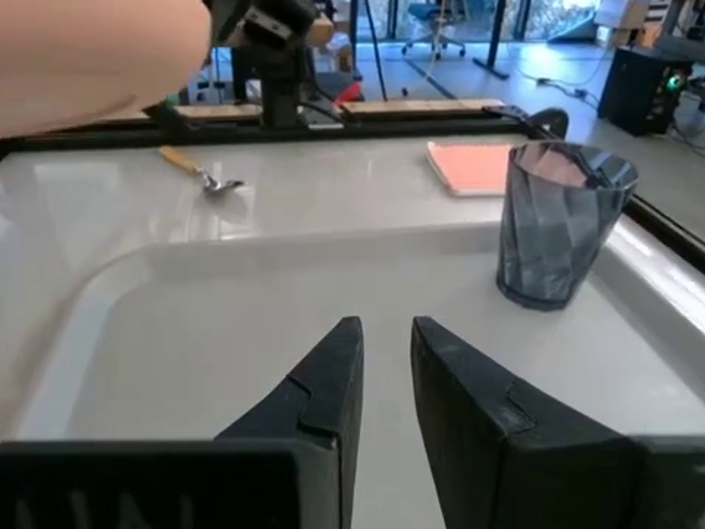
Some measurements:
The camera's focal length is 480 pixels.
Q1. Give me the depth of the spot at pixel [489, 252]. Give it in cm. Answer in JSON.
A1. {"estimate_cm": 44.4}

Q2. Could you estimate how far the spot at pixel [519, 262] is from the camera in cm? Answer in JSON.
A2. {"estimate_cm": 36.5}

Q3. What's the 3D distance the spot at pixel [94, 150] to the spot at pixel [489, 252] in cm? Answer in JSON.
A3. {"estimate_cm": 50.4}

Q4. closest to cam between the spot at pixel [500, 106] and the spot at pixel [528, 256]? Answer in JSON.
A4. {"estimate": "spot at pixel [528, 256]"}

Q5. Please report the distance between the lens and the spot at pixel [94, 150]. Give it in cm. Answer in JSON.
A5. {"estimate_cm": 60.7}

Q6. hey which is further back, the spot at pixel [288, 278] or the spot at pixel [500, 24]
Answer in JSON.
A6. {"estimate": "spot at pixel [500, 24]"}

